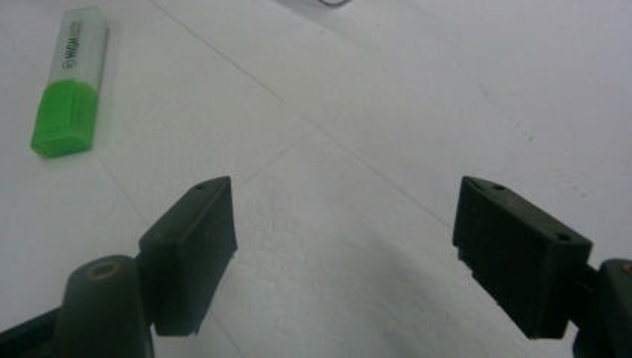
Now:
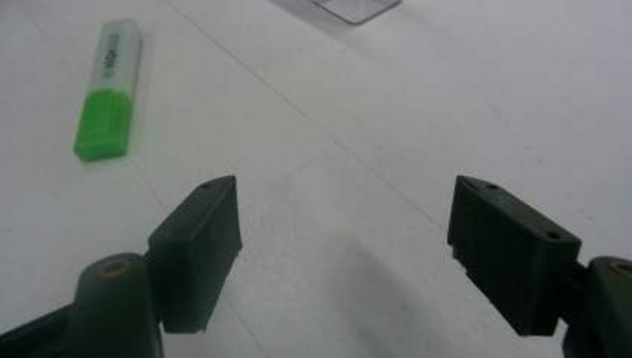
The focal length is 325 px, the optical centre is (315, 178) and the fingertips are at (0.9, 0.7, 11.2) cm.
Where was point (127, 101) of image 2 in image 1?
[90, 92]
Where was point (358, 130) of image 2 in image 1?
[339, 114]
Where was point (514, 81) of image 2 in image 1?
[501, 58]
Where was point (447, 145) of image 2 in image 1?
[434, 126]
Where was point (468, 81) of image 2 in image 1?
[453, 59]
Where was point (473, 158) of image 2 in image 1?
[461, 139]
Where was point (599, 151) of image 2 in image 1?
[592, 126]
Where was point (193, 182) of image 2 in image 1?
[163, 175]
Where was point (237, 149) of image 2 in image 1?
[212, 139]
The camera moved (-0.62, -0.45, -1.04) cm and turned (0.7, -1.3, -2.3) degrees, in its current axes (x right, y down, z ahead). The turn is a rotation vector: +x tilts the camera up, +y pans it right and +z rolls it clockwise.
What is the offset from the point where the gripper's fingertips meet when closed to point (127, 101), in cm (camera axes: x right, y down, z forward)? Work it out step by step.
Same point in image 1: (90, 92)
Lens distortion: small
Without the rotation = (90, 92) rotated by (-0.7, 1.3, 2.3) degrees = (105, 89)
Disparity in x = 105 - 127 = -22 px
Pixels from centre = 105 - 315 = -210 px
Depth = (focal length * move right - pixels from centre * move ahead) / disparity = (325 * (-0.62) - (-210) * (-1.04)) / (-22) = (-201.5 - 218.4) / (-22) = -419.9 / (-22) = 19.1 cm
Right of the camera ~ -11.2 cm
Down from the camera ~ -4.5 cm
Offset = (right, down, depth) - fingertips = (-11.2, -4.5, 19.1) - (0.9, 0.7, 11.2) = (-12.1, -5.2, 7.9) cm
If I closed now, would that point be between the fingertips? no
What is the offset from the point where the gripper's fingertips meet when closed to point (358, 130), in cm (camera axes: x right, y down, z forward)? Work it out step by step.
Same point in image 1: (339, 114)
Lens distortion: small
Without the rotation = (339, 114) rotated by (-0.7, 1.3, 2.3) degrees = (349, 119)
Disparity in y = 119 - 130 = -11 px
Pixels from centre = 119 - 178 = -59 px
Depth = (focal length * move down - pixels from centre * move ahead) / disparity = (325 * (-0.45) - (-59) * (-1.04)) / (-11) = (-146.25 - 61.36) / (-11) = -207.61 / (-11) = 18.9 cm
Right of the camera = (x - centre x) * depth / focal length = (358 - 315) * 18.9 / 325 = 2.5 cm
Down from the camera = (y - centre y) * depth / focal length = (130 - 178) * 18.9 / 325 = -2.8 cm
Offset = (right, down, depth) - fingertips = (2.5, -2.8, 18.9) - (0.9, 0.7, 11.2) = (1.6, -3.5, 7.7) cm
If I closed now, would that point be between the fingertips? no
